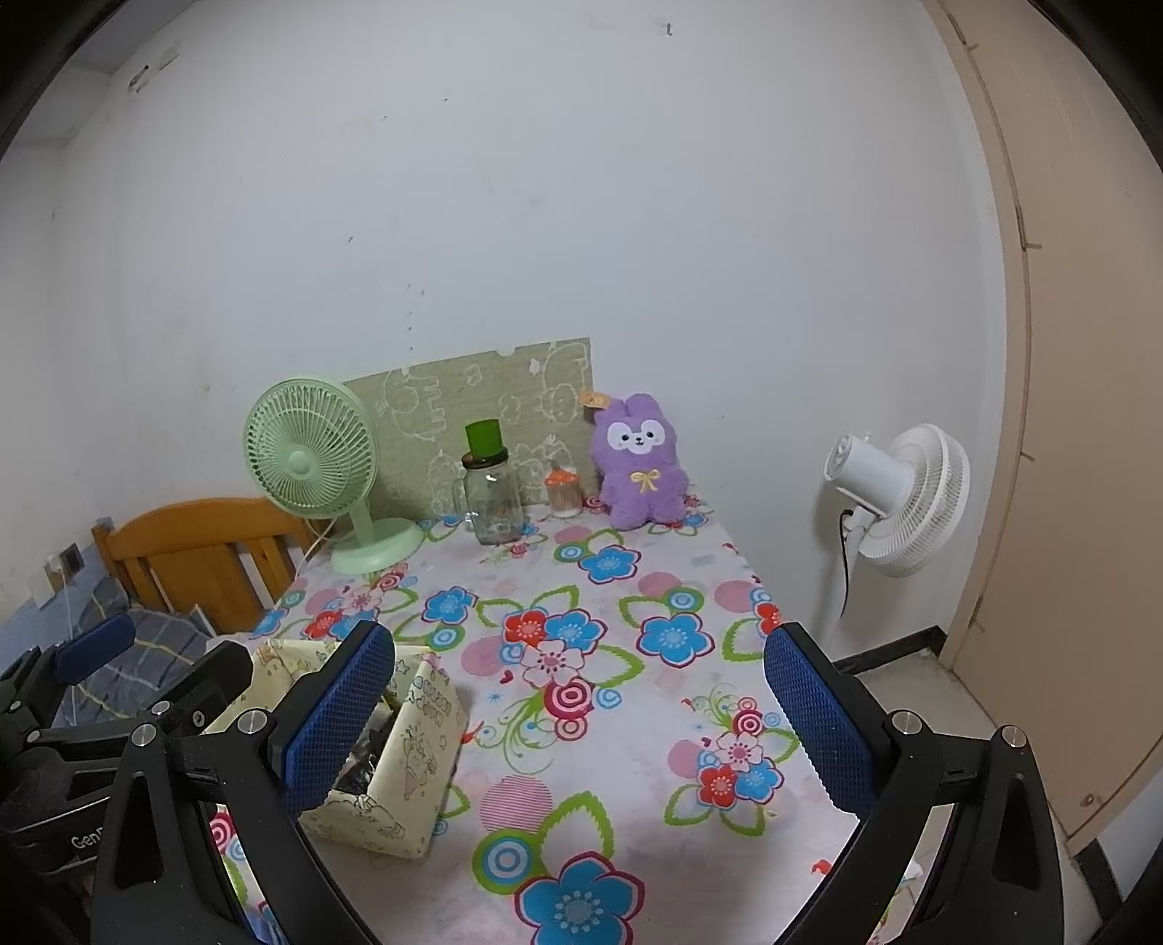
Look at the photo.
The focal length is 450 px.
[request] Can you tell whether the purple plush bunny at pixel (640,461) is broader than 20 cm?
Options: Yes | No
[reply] No
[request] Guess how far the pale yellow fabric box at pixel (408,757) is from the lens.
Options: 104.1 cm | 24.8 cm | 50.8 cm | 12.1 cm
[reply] 24.8 cm
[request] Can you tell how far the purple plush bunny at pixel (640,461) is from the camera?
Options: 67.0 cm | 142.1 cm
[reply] 67.0 cm
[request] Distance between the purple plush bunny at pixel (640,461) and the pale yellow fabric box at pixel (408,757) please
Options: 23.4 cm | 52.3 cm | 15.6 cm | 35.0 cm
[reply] 52.3 cm
